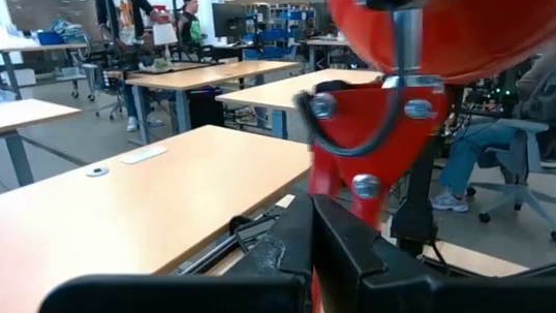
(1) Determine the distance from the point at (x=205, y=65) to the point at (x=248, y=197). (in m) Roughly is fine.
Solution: 3.08 m
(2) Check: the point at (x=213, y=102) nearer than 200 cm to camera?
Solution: nope
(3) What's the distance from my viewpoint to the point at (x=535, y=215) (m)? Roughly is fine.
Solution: 2.19 m
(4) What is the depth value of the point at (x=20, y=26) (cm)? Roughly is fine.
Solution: 513 cm
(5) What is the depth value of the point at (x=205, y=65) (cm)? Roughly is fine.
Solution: 382 cm
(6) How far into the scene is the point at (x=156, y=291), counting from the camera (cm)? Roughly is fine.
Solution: 3 cm
